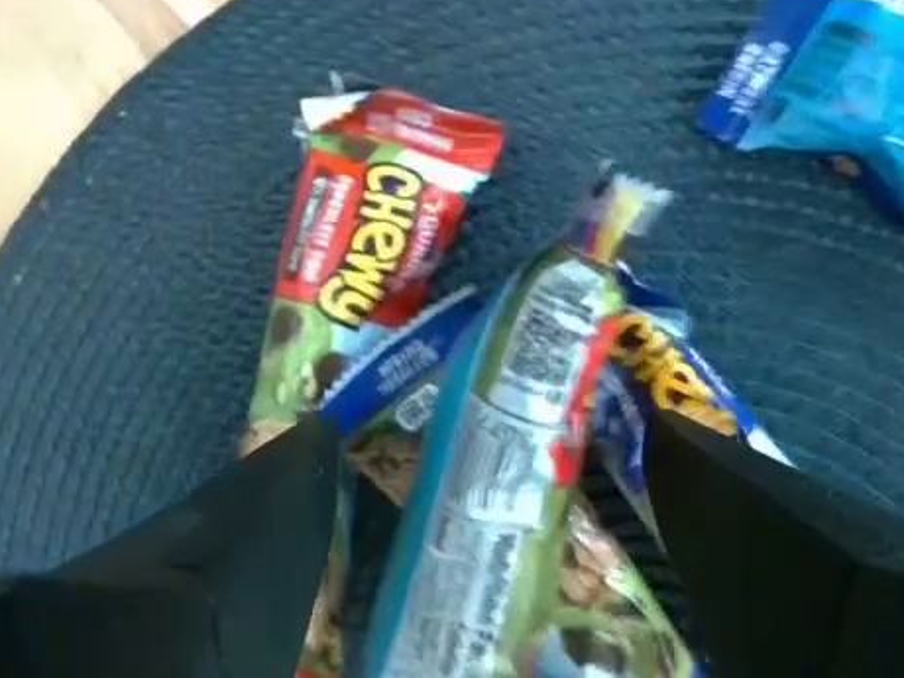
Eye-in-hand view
A scan reads the image's pixels row by row starting from the bottom. Which does it reach first, the shiny silver-green wrapped granola bar at [537, 413] or the red-wrapped bar at [364, 236]? Answer: the shiny silver-green wrapped granola bar
Treating the image as a 2D array with row 0 at the bottom, is the shiny silver-green wrapped granola bar at [537, 413] in a lower-numbered row than the red-wrapped bar at [364, 236]? Answer: yes
To keep a tool well away from the red-wrapped bar at [364, 236], on which side of the shiny silver-green wrapped granola bar at [537, 413] should it wait, right or left in the image? Answer: right
If the picture were gradually cropped from its left side, which of the shiny silver-green wrapped granola bar at [537, 413] or the red-wrapped bar at [364, 236] would survive longer? Answer: the shiny silver-green wrapped granola bar
